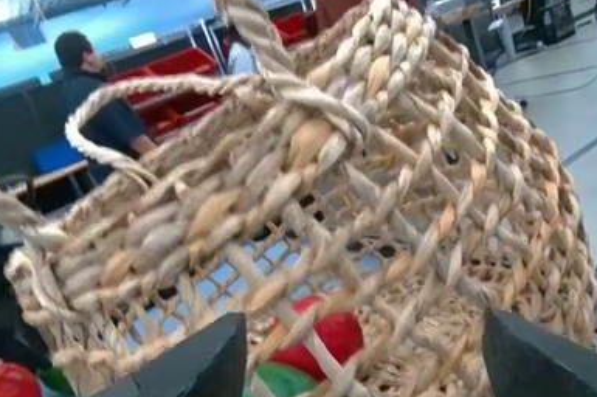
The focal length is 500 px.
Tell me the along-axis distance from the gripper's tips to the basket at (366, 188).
0.062 meters

